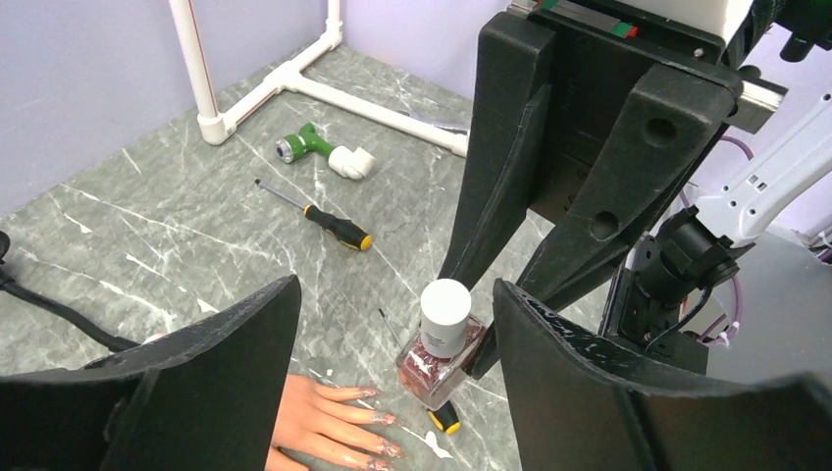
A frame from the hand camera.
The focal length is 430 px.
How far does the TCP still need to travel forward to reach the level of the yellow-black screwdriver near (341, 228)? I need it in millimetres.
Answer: Something like 275mm.
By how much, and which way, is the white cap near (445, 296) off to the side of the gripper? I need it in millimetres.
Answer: 16mm right.
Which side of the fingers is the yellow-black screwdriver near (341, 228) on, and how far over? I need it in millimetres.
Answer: Something like 91mm left.
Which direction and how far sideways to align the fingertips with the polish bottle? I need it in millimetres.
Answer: I'd say 13mm right.
